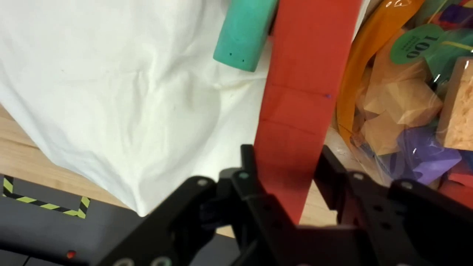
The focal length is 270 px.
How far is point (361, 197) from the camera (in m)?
0.102
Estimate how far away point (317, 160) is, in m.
0.152
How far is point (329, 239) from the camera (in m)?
0.089
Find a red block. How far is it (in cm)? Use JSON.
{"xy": [314, 41], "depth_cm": 13.2}
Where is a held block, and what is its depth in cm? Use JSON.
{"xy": [290, 151], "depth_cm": 15.2}
